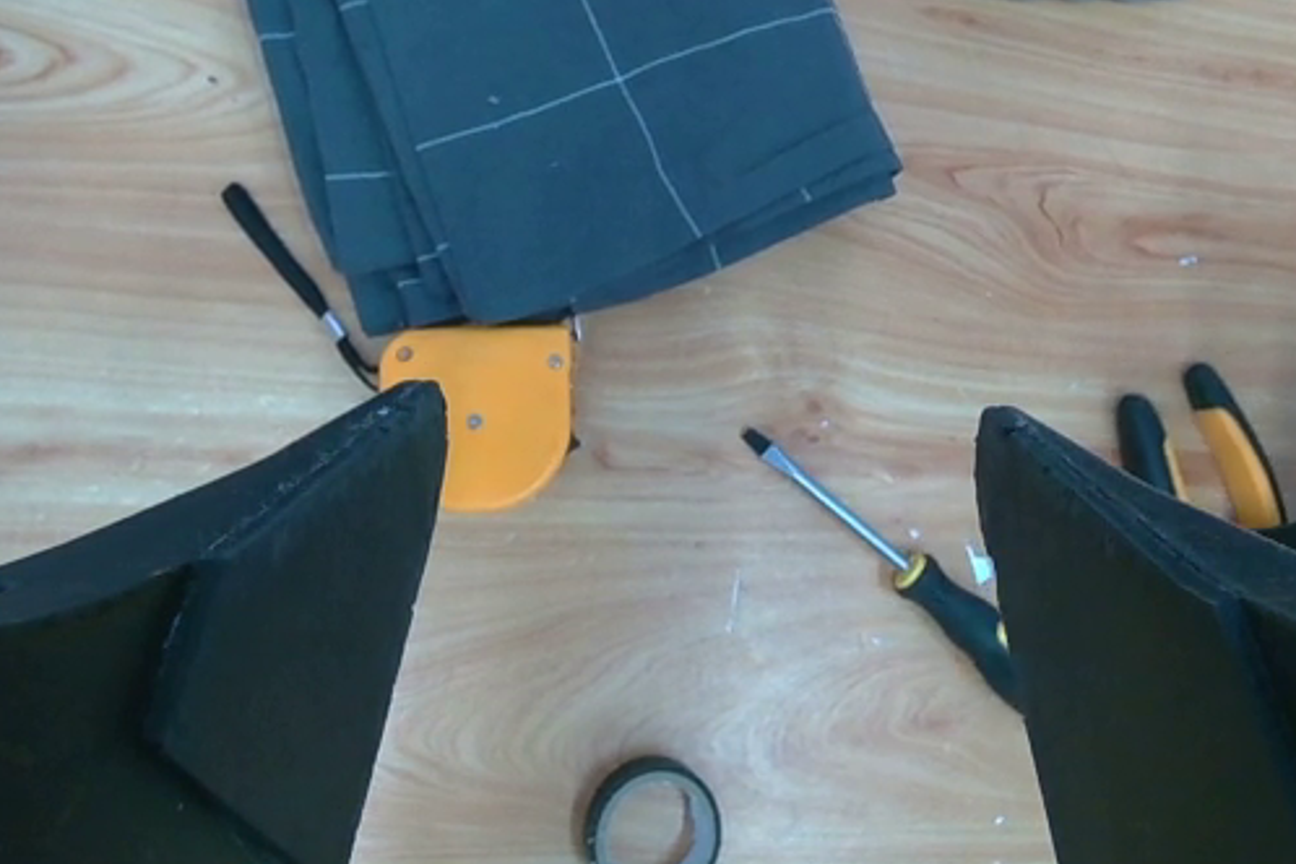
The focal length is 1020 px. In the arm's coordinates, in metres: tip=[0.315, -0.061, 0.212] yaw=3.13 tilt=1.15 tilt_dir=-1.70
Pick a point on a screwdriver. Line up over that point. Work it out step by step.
Screwdriver: pixel (964, 615)
Going straight down, the gripper lands at: (555, 488)
Error right in the image: about 0.142 m
Error up in the image: about -0.038 m
Image right, in the arm's axes = (cos(yaw), sin(yaw)) = (cos(3.13), sin(3.13)) = (-1.000, 0.012)
Image up, in the arm's axes = (-sin(yaw), cos(yaw)) = (-0.012, -1.000)
Move = error right * image right + error up * image up = 0.142 * (-1.000, 0.012) + (-0.038) * (-0.012, -1.000) = (-0.142, 0.040) m
Goal = tip + move = (0.315, -0.061) + (-0.142, 0.040) = (0.173, -0.021) m
Length of the move = sqrt((-0.142)^2 + 0.040^2) = 0.148 m
Already lined up (within 0.02 m)? 0.148 >= 0.02, so no
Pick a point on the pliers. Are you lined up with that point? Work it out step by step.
Pliers: pixel (1143, 441)
Going straight down, the gripper lands at: (555, 488)
Error right in the image: about 0.218 m
Error up in the image: about 0.025 m
Image right, in the arm's axes = (cos(yaw), sin(yaw)) = (cos(3.13), sin(3.13)) = (-1.000, 0.012)
Image up, in the arm's axes = (-sin(yaw), cos(yaw)) = (-0.012, -1.000)
Move = error right * image right + error up * image up = 0.218 * (-1.000, 0.012) + 0.025 * (-0.012, -1.000) = (-0.218, -0.022) m
Goal = tip + move = (0.315, -0.061) + (-0.218, -0.022) = (0.097, -0.083) m
Length of the move = sqrt((-0.218)^2 + (-0.022)^2) = 0.219 m
Lined up (within 0.02 m)? 0.219 >= 0.02, so no
